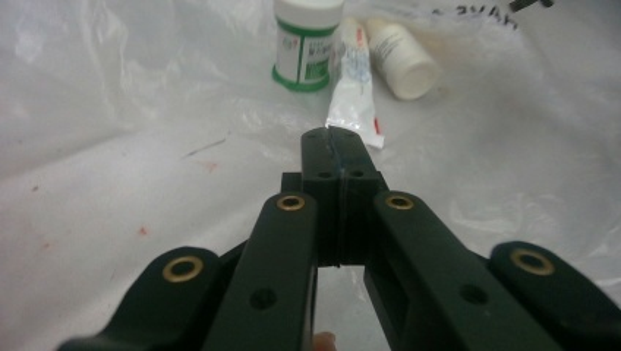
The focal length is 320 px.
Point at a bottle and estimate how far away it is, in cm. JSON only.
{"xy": [402, 60], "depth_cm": 20.9}
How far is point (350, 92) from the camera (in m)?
0.20
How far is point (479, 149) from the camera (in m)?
0.19
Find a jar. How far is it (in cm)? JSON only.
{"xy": [306, 38], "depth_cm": 18.3}
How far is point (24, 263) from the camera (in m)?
0.12
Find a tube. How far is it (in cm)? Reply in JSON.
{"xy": [352, 88], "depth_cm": 19.7}
